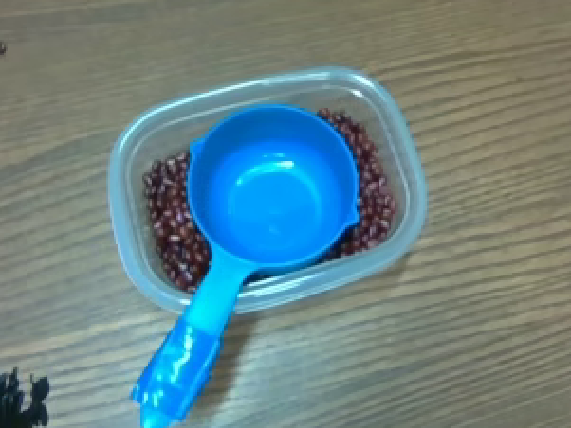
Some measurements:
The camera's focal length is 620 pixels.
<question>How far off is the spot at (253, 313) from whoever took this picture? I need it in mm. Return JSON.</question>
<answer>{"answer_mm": 371}</answer>
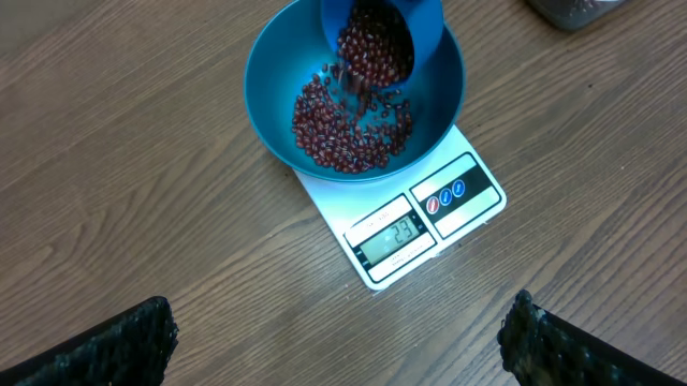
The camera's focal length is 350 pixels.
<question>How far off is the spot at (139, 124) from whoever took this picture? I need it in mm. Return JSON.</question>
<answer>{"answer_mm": 384}</answer>
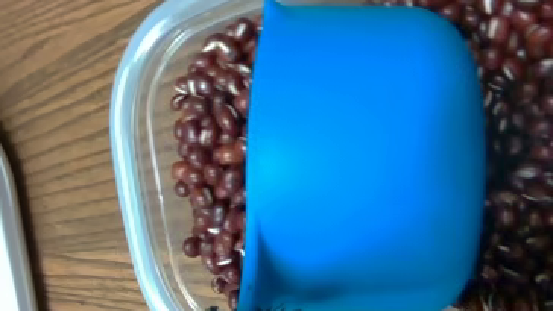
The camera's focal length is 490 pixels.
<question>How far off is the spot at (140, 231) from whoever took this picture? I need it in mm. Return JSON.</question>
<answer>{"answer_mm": 151}</answer>
